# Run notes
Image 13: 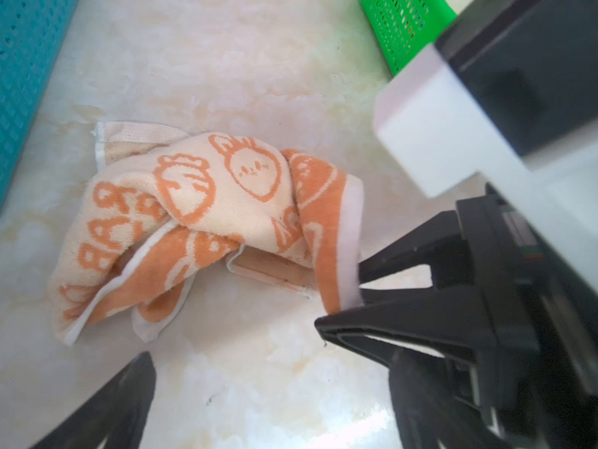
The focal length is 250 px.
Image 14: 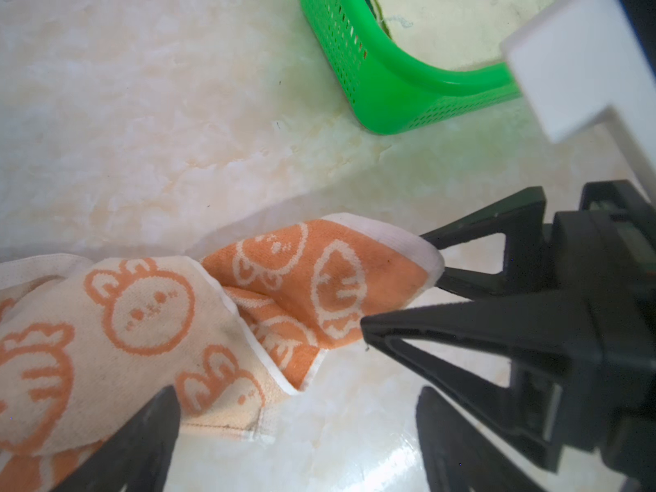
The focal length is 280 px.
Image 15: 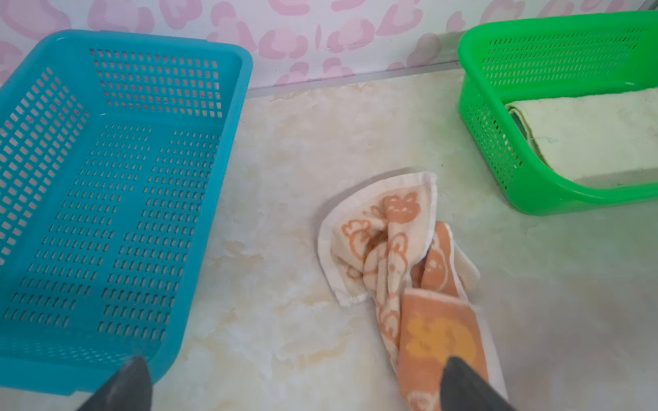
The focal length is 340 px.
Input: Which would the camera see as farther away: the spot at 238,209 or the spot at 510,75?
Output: the spot at 510,75
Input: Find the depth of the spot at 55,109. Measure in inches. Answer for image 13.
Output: approximately 7.8 inches
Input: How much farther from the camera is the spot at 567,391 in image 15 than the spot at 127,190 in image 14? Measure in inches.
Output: 6.0 inches
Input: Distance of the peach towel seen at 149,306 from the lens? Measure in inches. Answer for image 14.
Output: approximately 5.9 inches
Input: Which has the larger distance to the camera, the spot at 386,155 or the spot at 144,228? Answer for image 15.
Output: the spot at 386,155
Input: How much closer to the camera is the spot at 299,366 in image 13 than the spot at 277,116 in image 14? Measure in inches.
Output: 2.4 inches
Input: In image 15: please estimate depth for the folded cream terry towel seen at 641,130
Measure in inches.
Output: approximately 18.2 inches
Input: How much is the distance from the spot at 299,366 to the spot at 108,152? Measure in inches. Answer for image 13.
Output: approximately 9.1 inches
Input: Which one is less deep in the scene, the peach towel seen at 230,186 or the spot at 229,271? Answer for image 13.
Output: the peach towel seen at 230,186
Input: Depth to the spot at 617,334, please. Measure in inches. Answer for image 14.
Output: approximately 3.2 inches
